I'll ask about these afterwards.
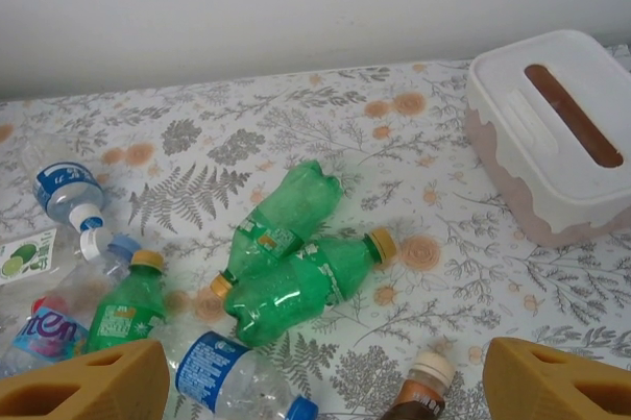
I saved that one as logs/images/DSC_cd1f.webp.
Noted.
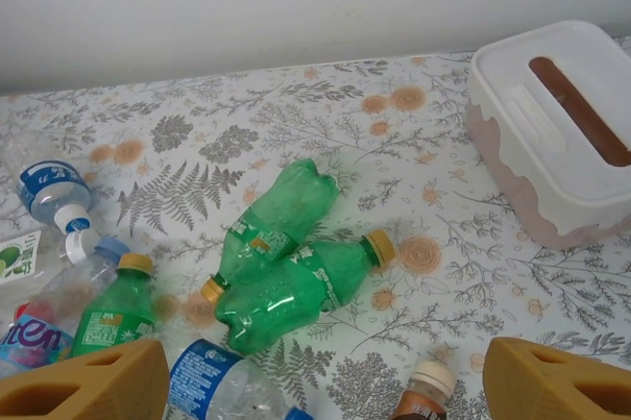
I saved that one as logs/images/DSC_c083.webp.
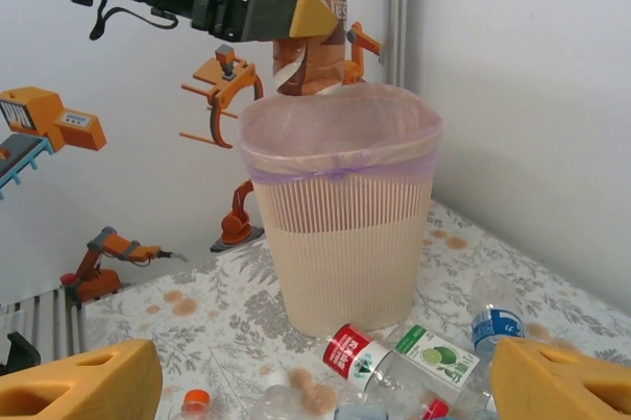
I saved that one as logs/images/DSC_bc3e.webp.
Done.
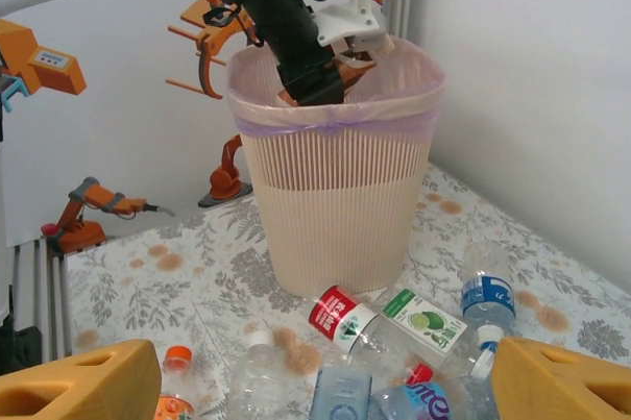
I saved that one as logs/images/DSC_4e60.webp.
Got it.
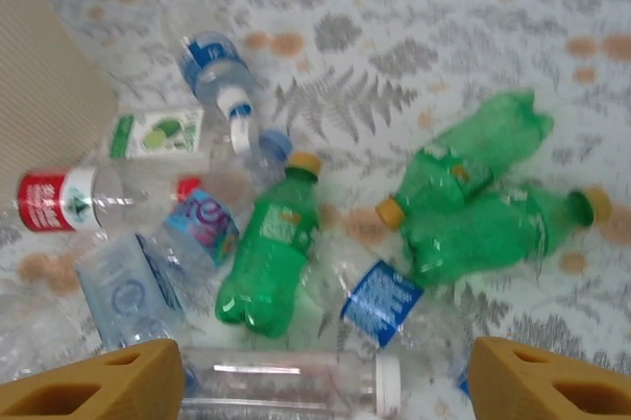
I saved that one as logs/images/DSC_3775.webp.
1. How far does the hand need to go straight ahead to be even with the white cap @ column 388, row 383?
124 mm
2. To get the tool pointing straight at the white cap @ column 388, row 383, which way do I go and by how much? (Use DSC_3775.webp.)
43 mm right / 152 mm down
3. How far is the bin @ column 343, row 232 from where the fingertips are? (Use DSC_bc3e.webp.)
395 mm
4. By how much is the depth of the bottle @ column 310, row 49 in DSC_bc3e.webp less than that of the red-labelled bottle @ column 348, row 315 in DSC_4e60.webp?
158 mm
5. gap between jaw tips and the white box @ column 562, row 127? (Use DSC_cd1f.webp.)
346 mm
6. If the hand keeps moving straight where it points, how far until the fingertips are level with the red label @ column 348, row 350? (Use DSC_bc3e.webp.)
304 mm
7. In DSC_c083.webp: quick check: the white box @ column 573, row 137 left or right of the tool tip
right
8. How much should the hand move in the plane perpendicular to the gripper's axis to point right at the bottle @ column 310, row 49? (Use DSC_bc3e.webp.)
11 mm left / 42 mm up
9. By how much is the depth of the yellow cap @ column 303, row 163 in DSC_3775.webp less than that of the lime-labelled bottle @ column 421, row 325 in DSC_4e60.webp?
139 mm
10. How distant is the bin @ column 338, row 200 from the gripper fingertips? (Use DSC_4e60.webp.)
381 mm
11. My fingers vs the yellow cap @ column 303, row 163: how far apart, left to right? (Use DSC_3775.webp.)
18 mm left
